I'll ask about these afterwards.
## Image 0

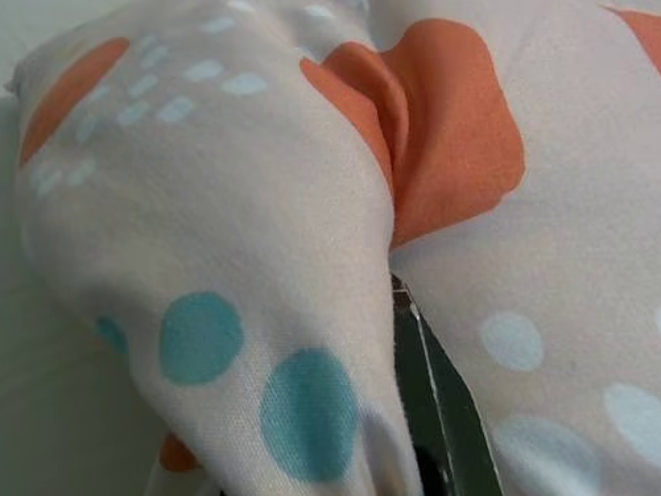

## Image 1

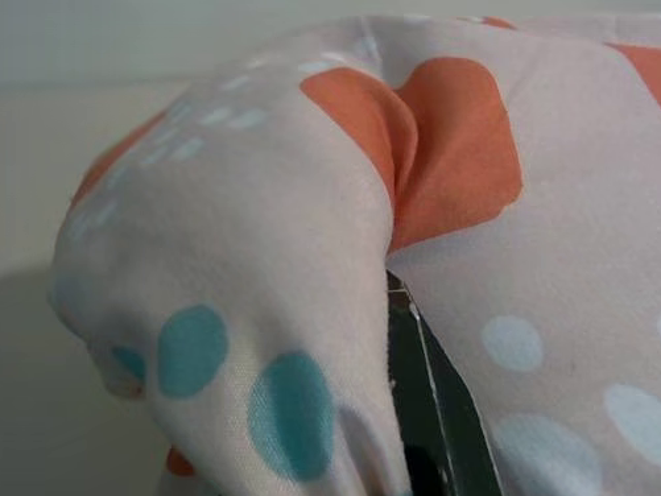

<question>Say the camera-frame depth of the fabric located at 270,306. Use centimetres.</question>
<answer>6.8 cm</answer>
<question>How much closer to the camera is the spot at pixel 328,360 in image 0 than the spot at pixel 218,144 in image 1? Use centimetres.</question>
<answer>2.9 cm</answer>
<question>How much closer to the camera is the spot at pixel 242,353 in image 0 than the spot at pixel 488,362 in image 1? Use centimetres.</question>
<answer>2.6 cm</answer>
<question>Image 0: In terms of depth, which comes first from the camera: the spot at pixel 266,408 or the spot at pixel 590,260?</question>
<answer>the spot at pixel 266,408</answer>
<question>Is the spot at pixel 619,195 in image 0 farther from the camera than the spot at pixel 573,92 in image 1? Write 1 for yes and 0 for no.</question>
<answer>0</answer>
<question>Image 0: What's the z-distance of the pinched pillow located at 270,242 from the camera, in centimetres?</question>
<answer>7.2 cm</answer>
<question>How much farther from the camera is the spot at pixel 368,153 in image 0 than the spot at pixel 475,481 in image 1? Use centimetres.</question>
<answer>2.7 cm</answer>
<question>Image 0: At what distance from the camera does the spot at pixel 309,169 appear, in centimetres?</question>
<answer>8.2 cm</answer>
